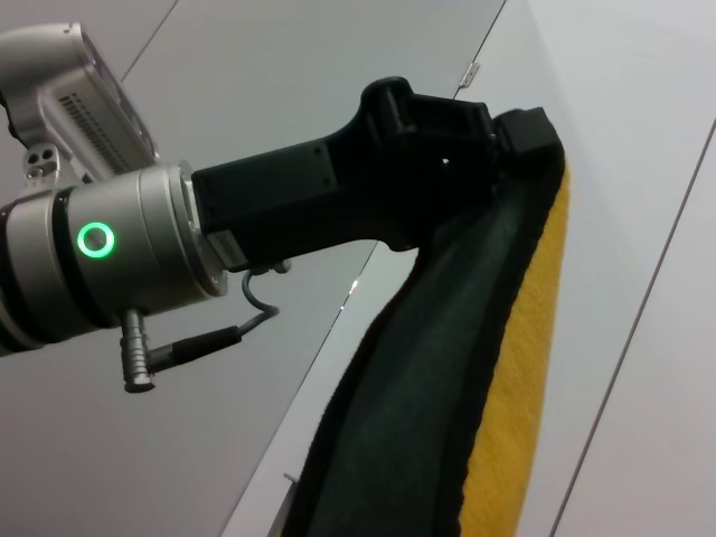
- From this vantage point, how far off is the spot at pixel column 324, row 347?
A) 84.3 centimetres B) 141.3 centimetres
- A
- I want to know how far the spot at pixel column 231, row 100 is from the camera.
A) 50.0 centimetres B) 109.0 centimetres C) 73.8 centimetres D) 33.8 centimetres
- C
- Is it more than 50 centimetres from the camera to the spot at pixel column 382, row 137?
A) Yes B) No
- B
